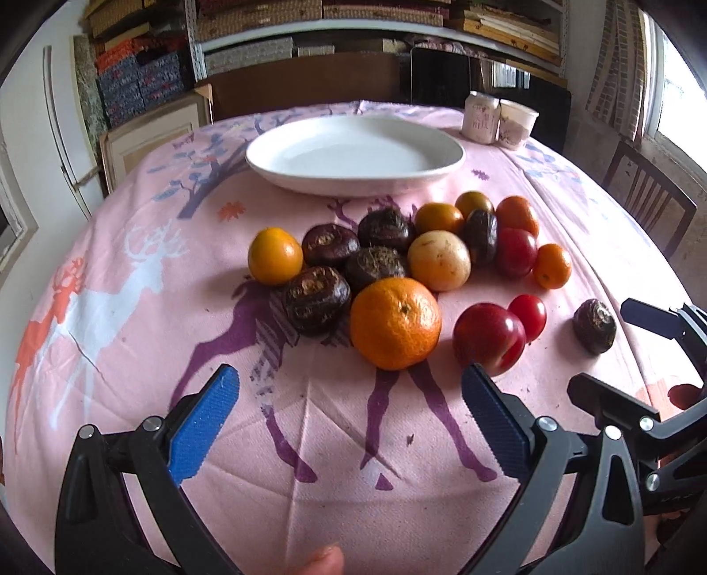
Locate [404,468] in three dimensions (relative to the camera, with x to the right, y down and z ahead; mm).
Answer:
(26, 83, 106)

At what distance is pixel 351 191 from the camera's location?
0.22 metres

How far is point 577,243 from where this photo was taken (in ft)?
0.70

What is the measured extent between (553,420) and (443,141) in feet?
1.13

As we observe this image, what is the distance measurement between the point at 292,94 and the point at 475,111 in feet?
2.96

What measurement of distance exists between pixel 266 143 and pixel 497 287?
0.31 meters

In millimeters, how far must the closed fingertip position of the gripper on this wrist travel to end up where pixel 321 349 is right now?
27

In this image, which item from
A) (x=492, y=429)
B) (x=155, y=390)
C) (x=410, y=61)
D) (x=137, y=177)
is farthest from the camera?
(x=410, y=61)

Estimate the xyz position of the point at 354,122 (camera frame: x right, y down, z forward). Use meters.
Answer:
(0.007, -0.264, 0.367)

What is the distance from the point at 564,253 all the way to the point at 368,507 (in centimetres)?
21.3

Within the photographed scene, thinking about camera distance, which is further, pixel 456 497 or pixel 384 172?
pixel 384 172

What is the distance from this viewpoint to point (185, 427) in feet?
0.21

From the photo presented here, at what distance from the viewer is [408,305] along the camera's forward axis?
0.12 m

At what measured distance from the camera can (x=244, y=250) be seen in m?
0.21

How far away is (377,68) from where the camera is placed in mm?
867

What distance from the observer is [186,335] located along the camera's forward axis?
0.16 meters

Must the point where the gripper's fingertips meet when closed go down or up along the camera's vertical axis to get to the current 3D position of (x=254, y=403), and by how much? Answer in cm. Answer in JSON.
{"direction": "down", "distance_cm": 2.5}

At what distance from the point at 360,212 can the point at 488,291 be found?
13.0 cm

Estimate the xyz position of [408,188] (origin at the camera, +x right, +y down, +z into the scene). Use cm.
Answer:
(5.3, -9.2, 22.8)

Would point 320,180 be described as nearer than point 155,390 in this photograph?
No

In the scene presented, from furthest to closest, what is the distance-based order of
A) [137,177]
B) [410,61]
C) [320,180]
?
[410,61] → [137,177] → [320,180]

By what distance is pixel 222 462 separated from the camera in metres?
0.11

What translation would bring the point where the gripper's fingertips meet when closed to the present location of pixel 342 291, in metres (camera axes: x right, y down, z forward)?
(-0.004, -0.035, 0.023)

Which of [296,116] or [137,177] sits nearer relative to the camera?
[137,177]

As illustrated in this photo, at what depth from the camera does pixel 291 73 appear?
853 millimetres

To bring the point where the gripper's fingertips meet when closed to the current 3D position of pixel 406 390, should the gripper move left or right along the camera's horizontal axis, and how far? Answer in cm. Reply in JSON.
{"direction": "right", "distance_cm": 3.0}

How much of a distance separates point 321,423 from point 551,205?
0.34 m
